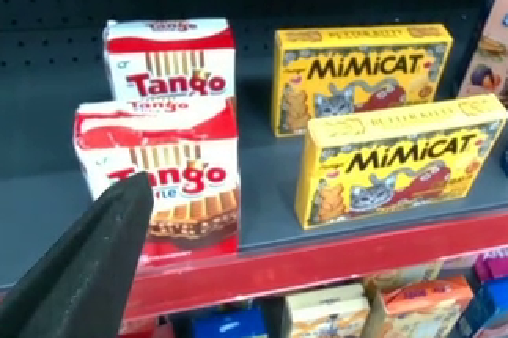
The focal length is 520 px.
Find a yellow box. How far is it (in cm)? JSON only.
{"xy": [351, 69], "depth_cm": 51.4}
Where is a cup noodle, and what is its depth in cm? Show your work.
Position in the image: (169, 57)
Edge pixels: (106, 61), (233, 57)
Size in the image = sqrt((233 - 106)^2 + (61 - 57)^2) = 127 px
True size: about 9.8 cm
Distance from the camera = focal length * true size / size in the image = 520 * 9.8 / 127 = 40.1 cm
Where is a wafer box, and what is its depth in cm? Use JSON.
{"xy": [169, 135], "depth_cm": 33.5}
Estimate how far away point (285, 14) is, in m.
0.62
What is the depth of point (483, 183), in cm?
54.2
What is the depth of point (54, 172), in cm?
49.4
